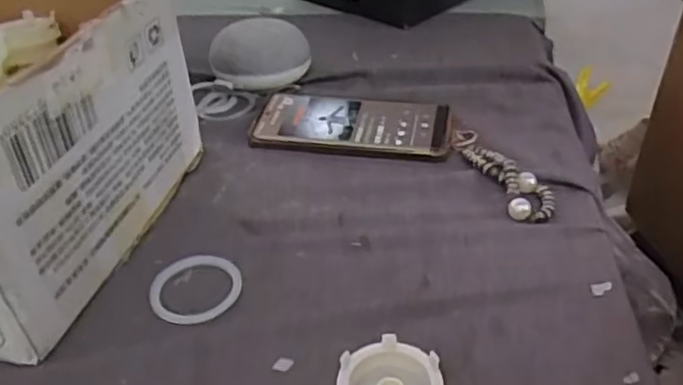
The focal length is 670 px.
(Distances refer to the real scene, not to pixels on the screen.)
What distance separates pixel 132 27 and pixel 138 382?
0.712 feet

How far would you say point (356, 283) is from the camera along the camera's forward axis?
436 millimetres

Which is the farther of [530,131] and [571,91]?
[571,91]

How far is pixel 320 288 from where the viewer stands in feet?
1.403

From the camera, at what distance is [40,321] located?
0.381 m

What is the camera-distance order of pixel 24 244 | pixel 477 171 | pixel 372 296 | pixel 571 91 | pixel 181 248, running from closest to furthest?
pixel 24 244 < pixel 372 296 < pixel 181 248 < pixel 477 171 < pixel 571 91

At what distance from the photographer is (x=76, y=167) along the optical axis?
396mm

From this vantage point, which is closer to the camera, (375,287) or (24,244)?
(24,244)

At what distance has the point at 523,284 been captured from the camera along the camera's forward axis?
42.6 centimetres

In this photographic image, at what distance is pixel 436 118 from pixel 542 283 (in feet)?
0.652

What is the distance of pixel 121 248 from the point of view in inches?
17.92

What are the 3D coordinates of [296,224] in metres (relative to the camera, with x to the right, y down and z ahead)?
(-0.032, 0.023, 0.482)

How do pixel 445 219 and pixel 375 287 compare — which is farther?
pixel 445 219

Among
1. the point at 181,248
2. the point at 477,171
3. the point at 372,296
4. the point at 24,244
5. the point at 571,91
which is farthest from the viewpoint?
the point at 571,91

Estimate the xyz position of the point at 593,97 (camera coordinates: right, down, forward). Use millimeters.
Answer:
(262, -99, 695)

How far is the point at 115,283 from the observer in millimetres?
440

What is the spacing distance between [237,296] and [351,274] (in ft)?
0.248

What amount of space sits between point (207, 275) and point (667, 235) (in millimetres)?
613

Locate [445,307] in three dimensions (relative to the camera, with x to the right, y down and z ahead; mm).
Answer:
(64, 71, 411)

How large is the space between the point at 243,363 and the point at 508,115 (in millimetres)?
329

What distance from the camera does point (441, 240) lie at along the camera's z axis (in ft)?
1.504

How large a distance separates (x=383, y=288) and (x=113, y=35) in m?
0.229

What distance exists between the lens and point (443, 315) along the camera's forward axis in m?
0.407
